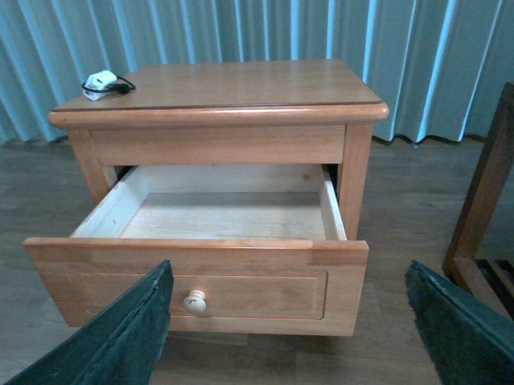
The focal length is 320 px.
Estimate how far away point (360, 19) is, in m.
1.27
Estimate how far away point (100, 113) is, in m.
0.45
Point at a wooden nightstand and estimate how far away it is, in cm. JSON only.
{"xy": [227, 196], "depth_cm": 60.9}
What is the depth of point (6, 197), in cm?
126.4
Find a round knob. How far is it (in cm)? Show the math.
Position in the image: (195, 305)
Endpoints: (194, 290), (194, 313)
Apparent size = 313 − 290 = 23 px
True size ≈ 2.4 cm
Distance from the camera = focal length × true size / apparent size = 320 × 2.4 / 23 = 33.4 cm
